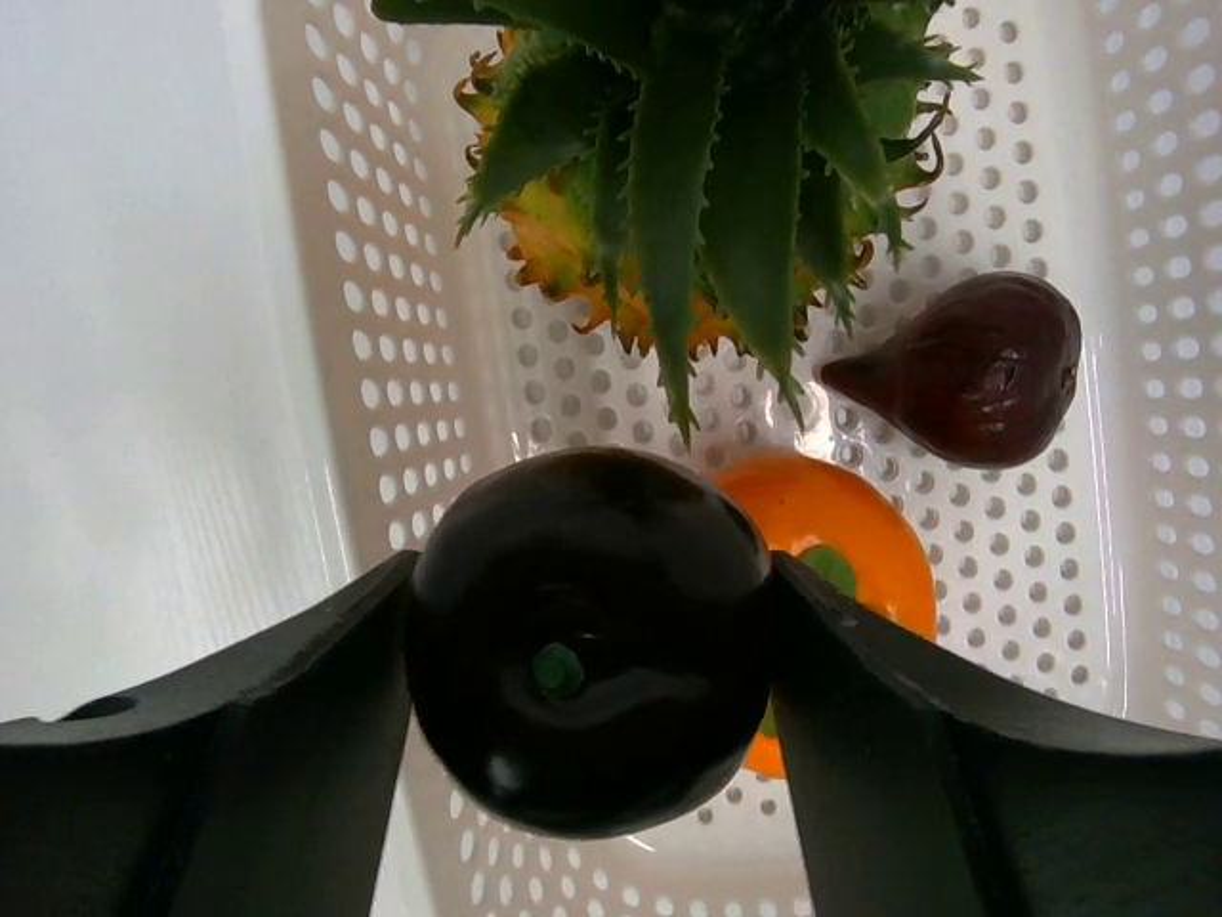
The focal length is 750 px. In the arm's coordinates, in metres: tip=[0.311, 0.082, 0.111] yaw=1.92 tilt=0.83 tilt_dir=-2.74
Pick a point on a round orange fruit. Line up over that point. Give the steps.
Round orange fruit: pixel (852, 553)
Spot straight below the gripper: (592, 566)
Offset right in the picture ≈ 0.061 m
Offset up in the picture ≈ -0.002 m
Picture right, in the arm's axes = (cos(yaw), sin(yaw)) = (cos(1.92), sin(1.92)) = (-0.342, 0.940)
Picture up, in the arm's axes = (-sin(yaw), cos(yaw)) = (-0.940, -0.342)
Move = offset right × picture right + offset up × picture up = 0.061 × (-0.342, 0.940) + (-0.002) × (-0.940, -0.342) = (-0.019, 0.058) m
Target = tip + move = (0.311, 0.082) + (-0.019, 0.058) = (0.292, 0.140) m
Distance to move = √((-0.019)² + 0.058²) = 0.061 m
Lined up already (within 0.02 m)? 0.061 ≥ 0.02, so no
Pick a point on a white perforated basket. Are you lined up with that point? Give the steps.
White perforated basket: pixel (363, 287)
Spot straight below the gripper: (592, 566)
Offset right in the picture ≈ -0.057 m
Offset up in the picture ≈ 0.061 m
Picture right, in the arm's axes = (cos(yaw), sin(yaw)) = (cos(1.92), sin(1.92)) = (-0.342, 0.940)
Picture up, in the arm's axes = (-sin(yaw), cos(yaw)) = (-0.940, -0.342)
Move = offset right × picture right + offset up × picture up = -0.057 × (-0.342, 0.940) + 0.061 × (-0.940, -0.342) = (-0.038, -0.074) m
Target = tip + move = (0.311, 0.082) + (-0.038, -0.074) = (0.273, 0.008) m
Distance to move = √((-0.038)² + (-0.074)²) = 0.083 m
Lined up (within 0.02 m)? 0.083 ≥ 0.02, so no
